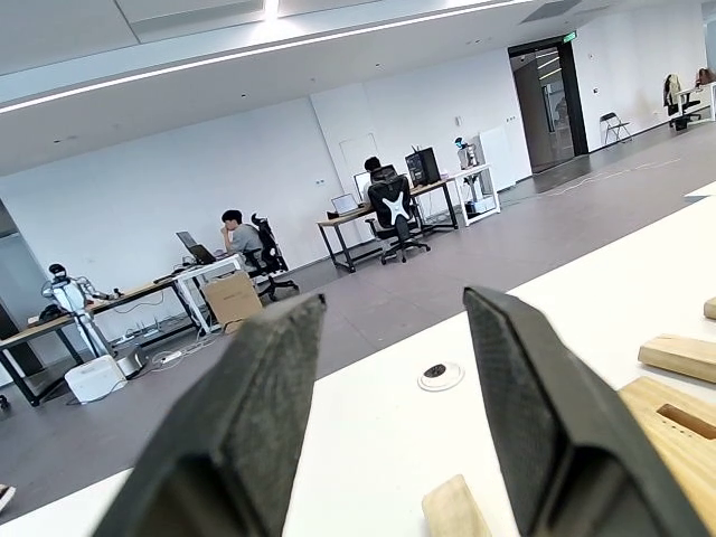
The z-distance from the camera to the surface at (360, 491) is 310 mm.
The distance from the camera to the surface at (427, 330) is 555 mm.
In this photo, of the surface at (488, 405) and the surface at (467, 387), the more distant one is the surface at (467, 387).
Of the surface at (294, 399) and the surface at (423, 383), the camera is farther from the surface at (423, 383).
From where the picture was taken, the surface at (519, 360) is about 65 mm away.
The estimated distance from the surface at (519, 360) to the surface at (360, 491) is 304 mm.
